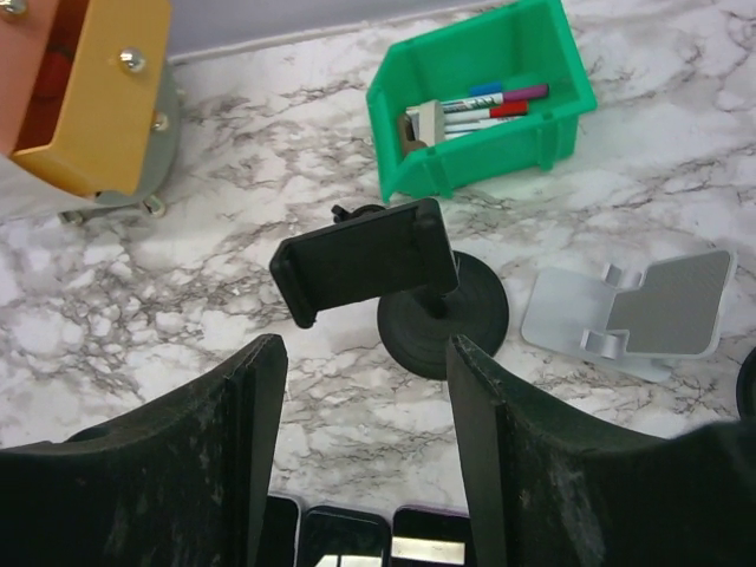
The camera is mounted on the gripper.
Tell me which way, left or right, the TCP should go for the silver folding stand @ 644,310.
That's right.
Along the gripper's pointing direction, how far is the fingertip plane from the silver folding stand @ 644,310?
0.095 m from the fingertips.
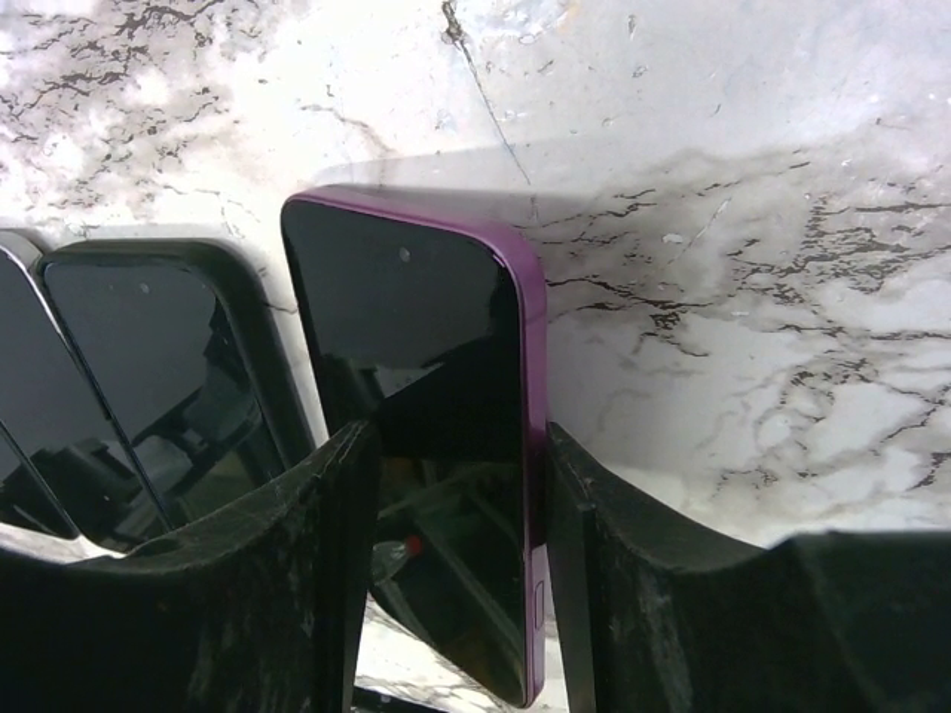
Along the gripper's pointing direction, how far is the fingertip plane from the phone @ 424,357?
0.005 m from the fingertips.
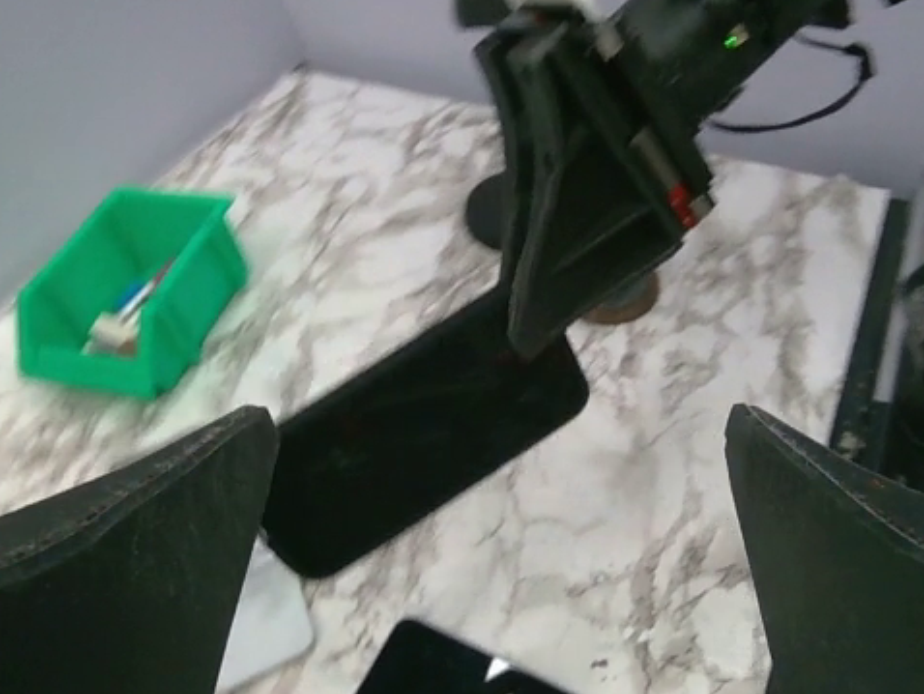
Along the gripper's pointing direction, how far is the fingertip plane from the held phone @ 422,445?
0.083 m from the fingertips.
